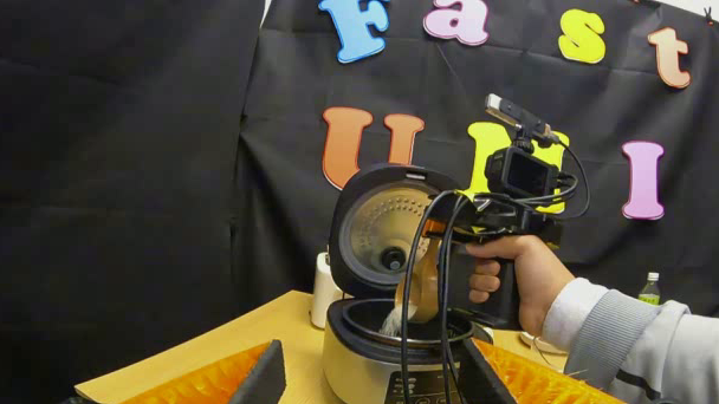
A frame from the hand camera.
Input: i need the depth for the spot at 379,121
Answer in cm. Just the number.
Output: 117.3
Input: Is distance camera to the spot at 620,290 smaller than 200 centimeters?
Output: Yes
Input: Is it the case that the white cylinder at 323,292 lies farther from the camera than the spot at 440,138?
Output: No
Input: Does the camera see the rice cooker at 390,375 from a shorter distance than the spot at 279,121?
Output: Yes
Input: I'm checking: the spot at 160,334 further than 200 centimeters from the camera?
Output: No
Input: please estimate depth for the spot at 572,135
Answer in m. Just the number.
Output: 1.088
